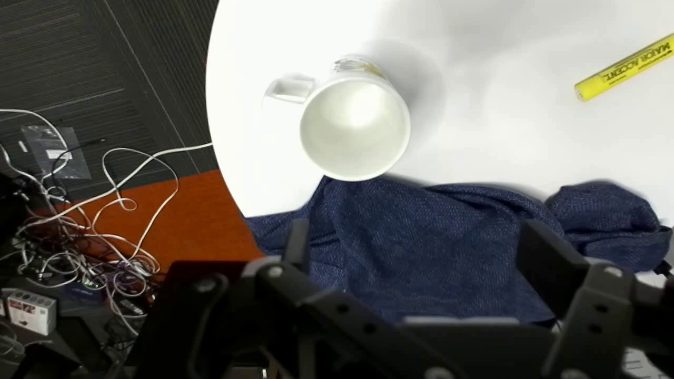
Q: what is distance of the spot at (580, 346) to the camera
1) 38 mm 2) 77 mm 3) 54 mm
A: 2
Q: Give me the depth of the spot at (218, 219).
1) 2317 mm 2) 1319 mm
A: 2
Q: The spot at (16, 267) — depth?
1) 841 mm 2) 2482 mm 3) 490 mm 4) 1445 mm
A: 4
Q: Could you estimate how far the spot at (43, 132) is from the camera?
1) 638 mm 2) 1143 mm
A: 2
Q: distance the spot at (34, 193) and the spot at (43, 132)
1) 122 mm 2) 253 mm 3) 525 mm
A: 2
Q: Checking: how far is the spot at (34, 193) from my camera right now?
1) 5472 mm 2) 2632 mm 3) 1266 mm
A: 3
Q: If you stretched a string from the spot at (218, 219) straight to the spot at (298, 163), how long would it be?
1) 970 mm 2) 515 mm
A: 1
